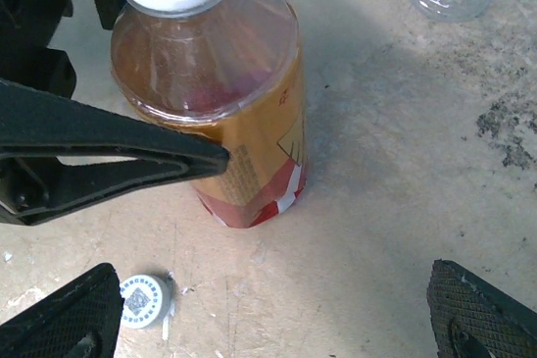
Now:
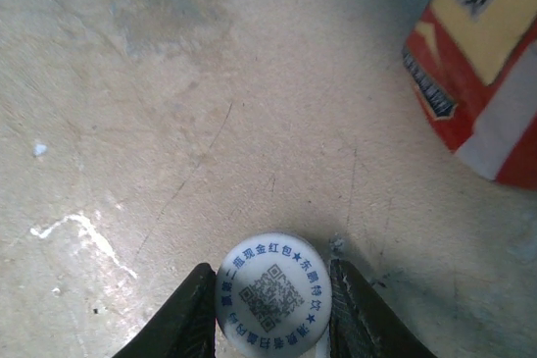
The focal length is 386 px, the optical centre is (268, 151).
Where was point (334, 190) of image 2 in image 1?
[166, 248]
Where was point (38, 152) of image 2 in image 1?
[7, 258]
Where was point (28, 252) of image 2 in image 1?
[8, 314]
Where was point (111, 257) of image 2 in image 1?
hidden
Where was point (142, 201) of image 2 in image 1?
[68, 273]
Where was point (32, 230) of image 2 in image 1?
[9, 301]
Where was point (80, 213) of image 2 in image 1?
[35, 287]
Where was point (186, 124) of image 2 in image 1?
[88, 227]
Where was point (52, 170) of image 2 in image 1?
[16, 267]
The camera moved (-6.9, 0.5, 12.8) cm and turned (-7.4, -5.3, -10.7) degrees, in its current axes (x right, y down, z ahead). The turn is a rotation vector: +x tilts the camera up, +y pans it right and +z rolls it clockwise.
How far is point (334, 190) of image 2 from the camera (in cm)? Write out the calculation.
Match in image 1: (166, 248)
Lens distortion: small
Without the rotation = (166, 248) rotated by (7.4, 5.3, 10.7) degrees = (194, 179)
Shift in x = 194 − 334 = -140 px
Pixels from centre = 194 − 268 = -74 px
Depth = (focal length × move right − pixels from centre × move ahead) ÷ shift = (386 × (-6.9) − (-74) × 12.8) ÷ (-140) = (-2663.4 − (-947.2)) ÷ (-140) = -1716.2 ÷ (-140) = 12.3 cm
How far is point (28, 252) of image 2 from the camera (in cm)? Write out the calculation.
Match in image 1: (8, 314)
Lens distortion: small
Without the rotation = (8, 314) rotated by (7.4, 5.3, 10.7) degrees = (46, 208)
Shift in y = 208 − 252 = -44 px
Pixels from centre = 208 − 151 = 57 px
Depth = (focal length × move down − pixels from centre × move ahead) ÷ shift = (386 × 0.5 − 57 × 12.8) ÷ (-44) = (193 − 729.6) ÷ (-44) = -536.6 ÷ (-44) = 12.2 cm
